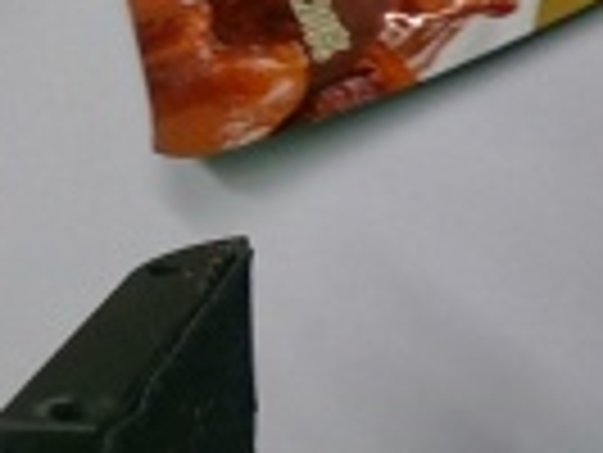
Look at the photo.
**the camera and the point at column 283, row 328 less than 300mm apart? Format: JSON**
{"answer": true}

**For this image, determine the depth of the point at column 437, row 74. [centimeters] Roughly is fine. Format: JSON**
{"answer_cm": 18}

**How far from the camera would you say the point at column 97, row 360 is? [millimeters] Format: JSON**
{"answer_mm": 79}

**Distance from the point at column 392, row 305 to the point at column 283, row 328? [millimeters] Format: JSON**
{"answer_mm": 19}

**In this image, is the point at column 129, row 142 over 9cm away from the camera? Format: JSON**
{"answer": true}

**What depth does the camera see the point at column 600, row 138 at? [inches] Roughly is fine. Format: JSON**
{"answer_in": 6}

